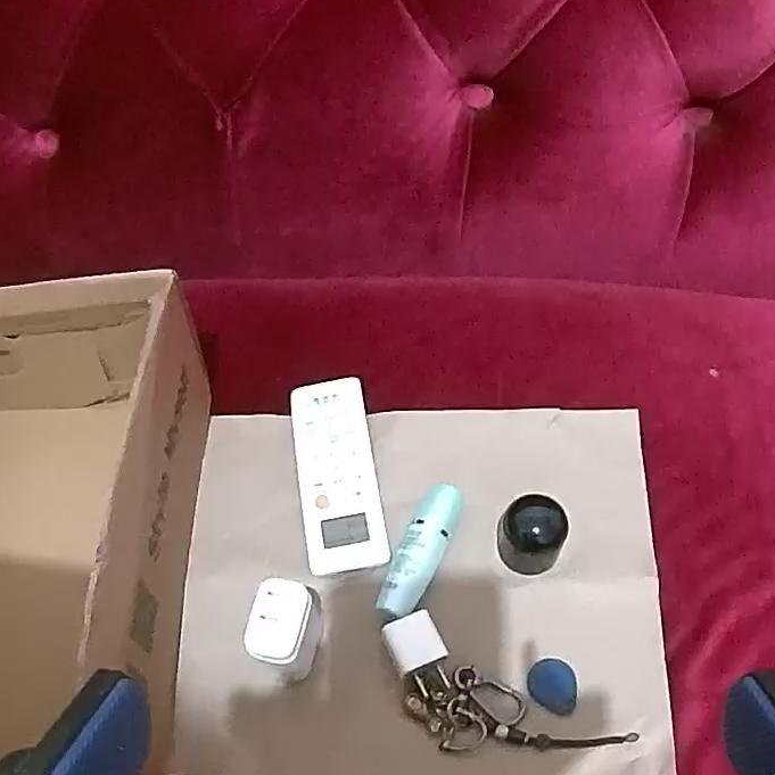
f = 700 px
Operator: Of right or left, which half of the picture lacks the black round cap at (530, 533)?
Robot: left
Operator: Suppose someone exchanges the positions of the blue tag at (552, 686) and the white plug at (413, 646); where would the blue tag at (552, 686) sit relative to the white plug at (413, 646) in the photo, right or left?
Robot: left
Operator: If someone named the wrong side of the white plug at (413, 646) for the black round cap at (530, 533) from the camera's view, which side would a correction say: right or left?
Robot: right
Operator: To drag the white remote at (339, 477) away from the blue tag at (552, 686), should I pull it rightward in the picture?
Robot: no
